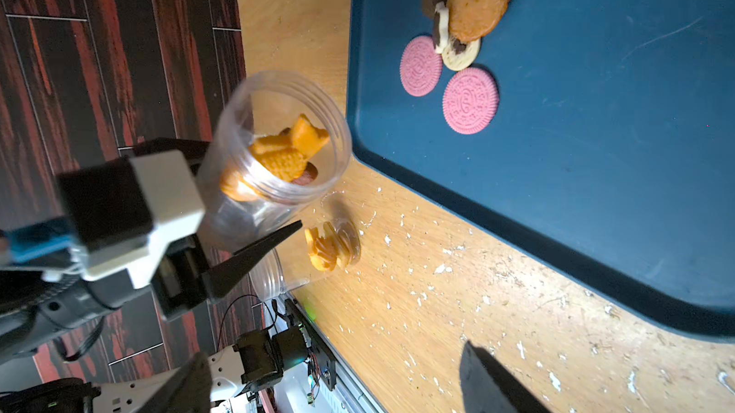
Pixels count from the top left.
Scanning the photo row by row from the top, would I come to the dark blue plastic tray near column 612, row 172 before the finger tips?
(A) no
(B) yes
(B)
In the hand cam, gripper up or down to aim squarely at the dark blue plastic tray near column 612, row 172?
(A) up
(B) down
(A)
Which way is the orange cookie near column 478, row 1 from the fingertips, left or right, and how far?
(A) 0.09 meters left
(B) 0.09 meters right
(B)
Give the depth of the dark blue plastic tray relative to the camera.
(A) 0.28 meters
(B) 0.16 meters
(B)
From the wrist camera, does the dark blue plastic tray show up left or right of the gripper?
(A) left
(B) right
(B)
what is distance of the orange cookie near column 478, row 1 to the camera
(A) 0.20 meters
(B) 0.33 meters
(A)
